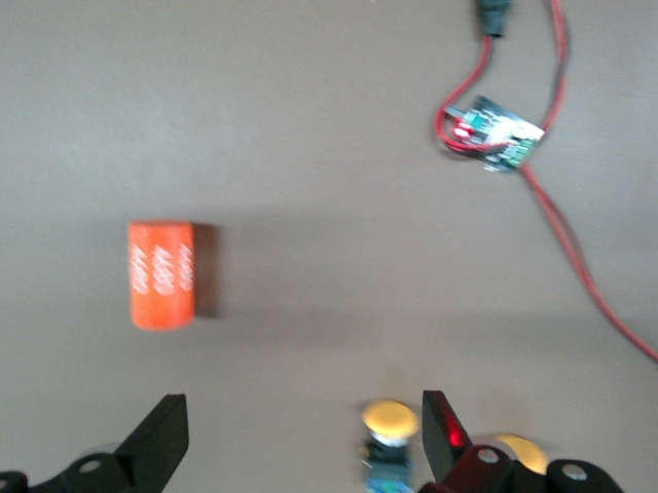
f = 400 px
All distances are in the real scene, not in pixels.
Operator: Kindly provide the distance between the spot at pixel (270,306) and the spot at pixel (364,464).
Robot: 16.1 cm
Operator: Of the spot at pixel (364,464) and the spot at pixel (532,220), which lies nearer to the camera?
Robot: the spot at pixel (532,220)
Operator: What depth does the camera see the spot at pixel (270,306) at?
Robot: 33.2 cm
